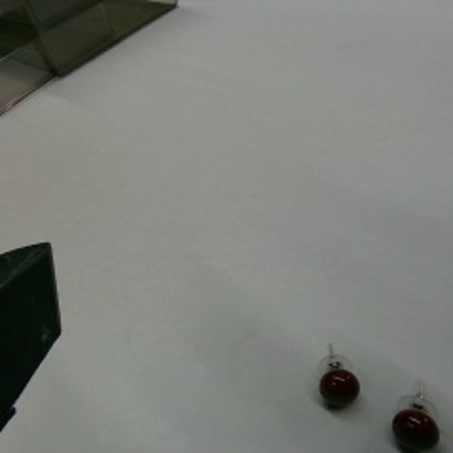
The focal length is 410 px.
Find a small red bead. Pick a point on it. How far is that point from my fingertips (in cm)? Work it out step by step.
Where the fingertips would meet: at (251, 251), depth ≈ 11.2 cm
Small red bead: at (416, 431), depth ≈ 11.1 cm
Ahead = object depth - fingertip depth = 11.1 - 11.2 = -0.1 cm
Right of the fingertips ≈ 4.4 cm
Down from the fingertips ≈ 4.9 cm
Straight-line distance = sqrt(ahead^2 + right^2 + down^2) = sqrt((-0.1)^2 + 4.4^2 + 4.9^2) = 6.6 cm
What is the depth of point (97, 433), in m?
0.13
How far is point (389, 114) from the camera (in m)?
0.21
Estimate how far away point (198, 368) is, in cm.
14.0
